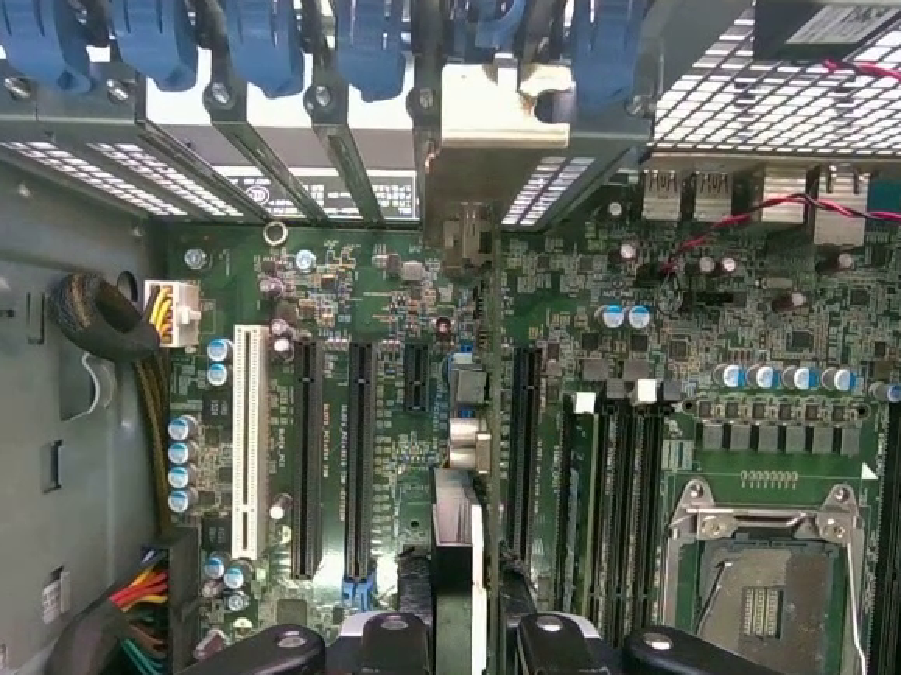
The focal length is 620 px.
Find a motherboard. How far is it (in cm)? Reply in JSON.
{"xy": [680, 426], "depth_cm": 23.2}
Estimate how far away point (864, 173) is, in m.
0.20
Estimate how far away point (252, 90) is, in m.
0.12
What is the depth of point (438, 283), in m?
0.23
